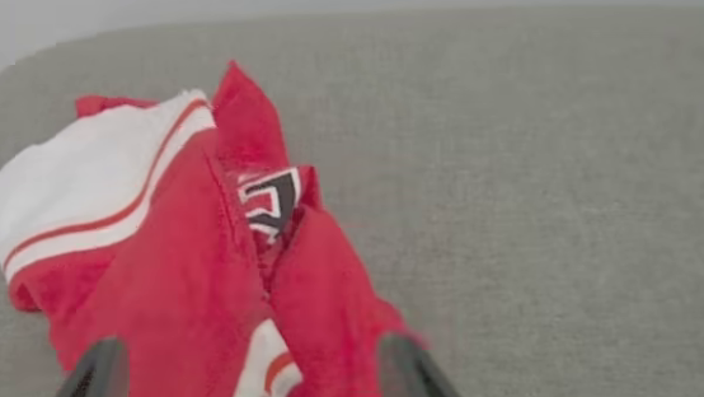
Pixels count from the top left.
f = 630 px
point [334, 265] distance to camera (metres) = 0.26
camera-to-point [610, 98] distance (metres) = 0.36
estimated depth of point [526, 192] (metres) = 0.31
